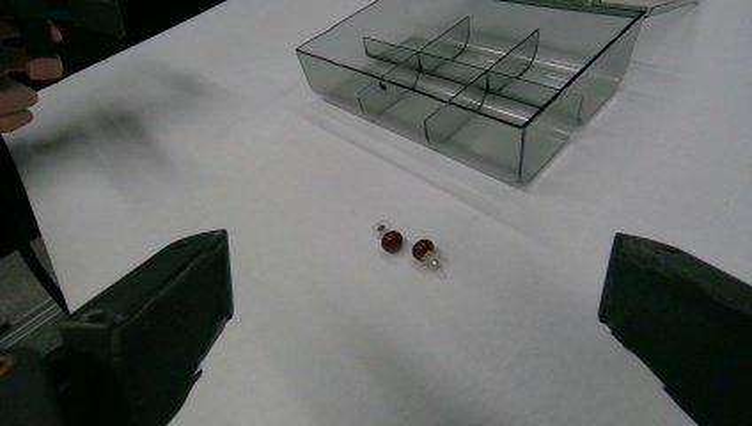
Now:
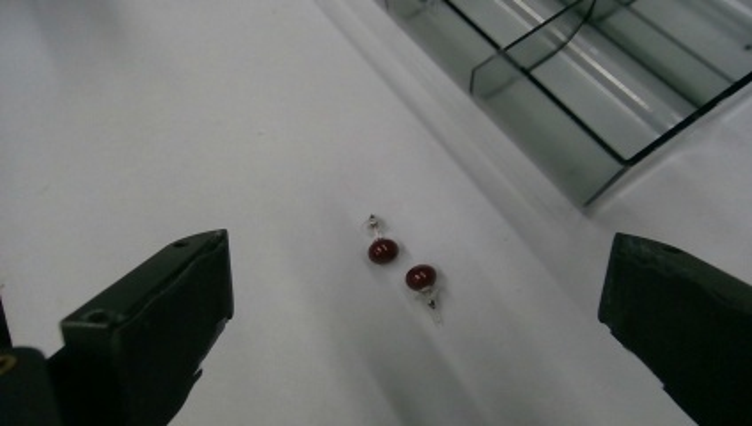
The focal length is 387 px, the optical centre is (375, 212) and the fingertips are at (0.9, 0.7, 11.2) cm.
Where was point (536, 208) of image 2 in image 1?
[491, 195]
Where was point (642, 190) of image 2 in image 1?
[557, 170]
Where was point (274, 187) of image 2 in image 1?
[302, 226]
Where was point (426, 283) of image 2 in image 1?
[427, 249]
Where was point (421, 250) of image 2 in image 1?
[419, 237]
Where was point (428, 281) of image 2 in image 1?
[428, 248]
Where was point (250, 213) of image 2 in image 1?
[288, 247]
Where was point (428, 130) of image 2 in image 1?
[406, 170]
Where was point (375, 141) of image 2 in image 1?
[370, 184]
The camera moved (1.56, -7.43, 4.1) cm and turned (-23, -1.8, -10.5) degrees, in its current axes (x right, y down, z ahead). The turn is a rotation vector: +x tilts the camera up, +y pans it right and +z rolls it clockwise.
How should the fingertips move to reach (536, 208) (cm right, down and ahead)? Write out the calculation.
In image 1: (491, 195)
Lens distortion: small
Without the rotation = (491, 195) rotated by (23, 1.8, 10.5) degrees = (533, 54)
Parallax in y = 54 − 208 = -154 px
Pixels from centre = 54 − 212 = -158 px
Depth = (focal length × move down − pixels from centre × move ahead) ÷ parallax = (387 × (-7.43) − (-158) × 4.1) ÷ (-154) = (-2875.41 − (-647.8)) ÷ (-154) = -2227.61 ÷ (-154) = 14.5 cm
Right of the camera = (x − centre x) × depth ÷ focal length = (536 − 375) × 14.5 ÷ 387 = 6.0 cm
Down from the camera = (y − centre y) × depth ÷ focal length = (208 − 212) × 14.5 ÷ 387 = -0.1 cm
From the fingertips = (right, down, depth) − fingertips = (6.0, -0.1, 14.5) − (0.9, 0.7, 11.2) = (5.1, -0.8, 3.3) cm
Would closing now pinch that exact spot? no
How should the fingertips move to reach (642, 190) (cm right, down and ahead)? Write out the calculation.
In image 1: (557, 170)
Lens distortion: small
Without the rotation = (557, 170) rotated by (23, 1.8, 10.5) degrees = (616, 37)
Parallax in y = 37 − 190 = -153 px
Pixels from centre = 37 − 212 = -175 px
Depth = (focal length × move down − pixels from centre × move ahead) ÷ parallax = (387 × (-7.43) − (-175) × 4.1) ÷ (-153) = (-2875.41 − (-717.5)) ÷ (-153) = -2157.91 ÷ (-153) = 14.1 cm
Right of the camera ≈ 9.9 cm
Down from the camera ≈ -0.8 cm
From the fingertips = (right, down, depth) − fingertips = (9.9, -0.8, 14.1) − (0.9, 0.7, 11.2) = (9.0, -1.5, 2.9) cm
Would closing now pinch that exact spot? no
